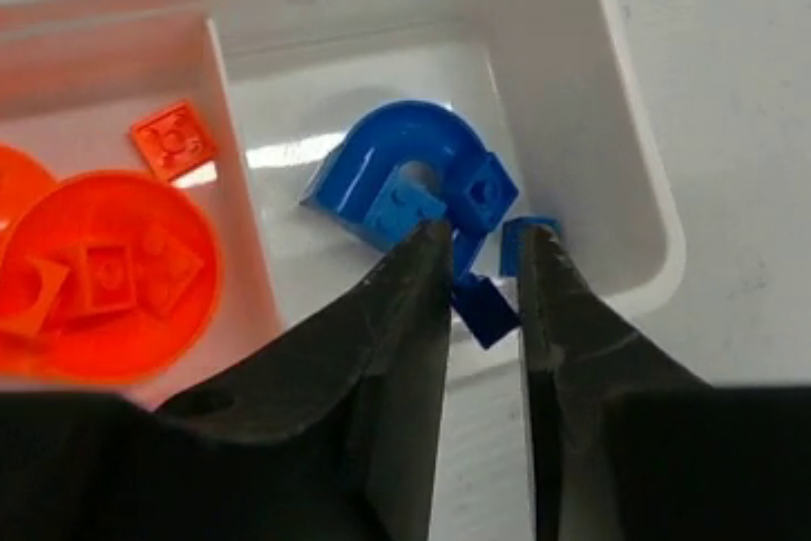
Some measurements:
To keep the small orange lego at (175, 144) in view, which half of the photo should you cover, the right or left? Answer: Right.
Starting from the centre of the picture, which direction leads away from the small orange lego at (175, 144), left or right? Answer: Right.
